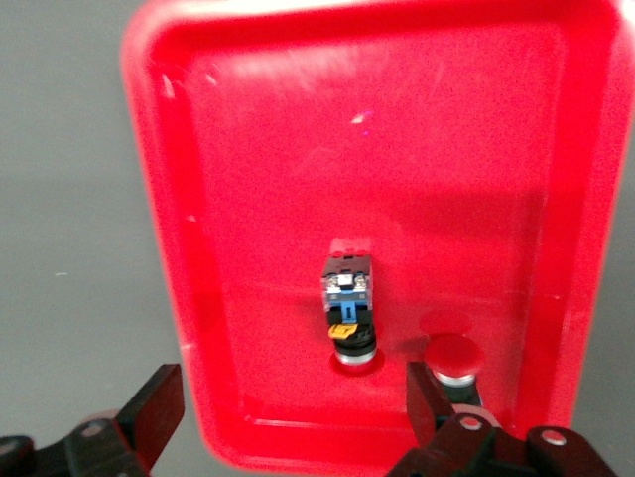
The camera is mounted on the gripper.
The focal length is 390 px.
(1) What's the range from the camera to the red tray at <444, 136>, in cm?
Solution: 23.0 cm.
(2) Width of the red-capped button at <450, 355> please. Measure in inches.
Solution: 1.5 in.
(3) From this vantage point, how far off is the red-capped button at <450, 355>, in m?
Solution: 0.257 m.
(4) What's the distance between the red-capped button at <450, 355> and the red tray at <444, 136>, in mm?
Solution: 142 mm.
